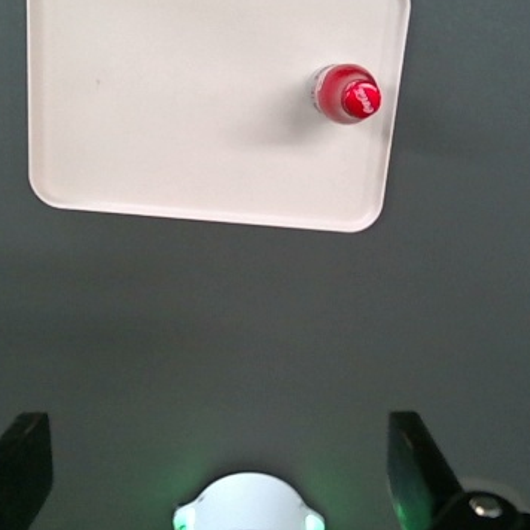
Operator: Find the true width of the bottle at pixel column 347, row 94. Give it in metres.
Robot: About 0.052 metres across.
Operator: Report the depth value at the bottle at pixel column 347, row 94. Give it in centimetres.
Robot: About 45.6 centimetres from the camera.
